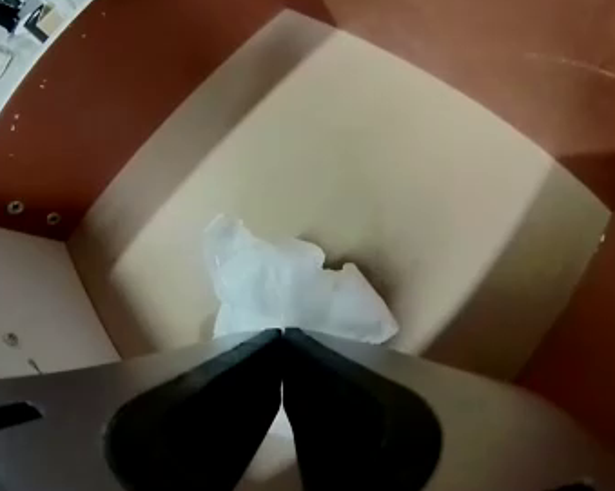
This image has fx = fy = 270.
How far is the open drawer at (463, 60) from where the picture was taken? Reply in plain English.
Roughly 11.8 cm from the viewpoint.

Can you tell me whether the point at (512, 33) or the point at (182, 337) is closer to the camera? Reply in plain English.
Looks like the point at (512, 33).

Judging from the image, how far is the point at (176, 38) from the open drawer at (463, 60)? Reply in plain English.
My estimate is 17.7 cm.

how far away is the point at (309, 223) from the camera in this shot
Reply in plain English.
The depth is 14.9 cm.

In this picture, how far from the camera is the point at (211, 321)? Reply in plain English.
About 15.2 cm.

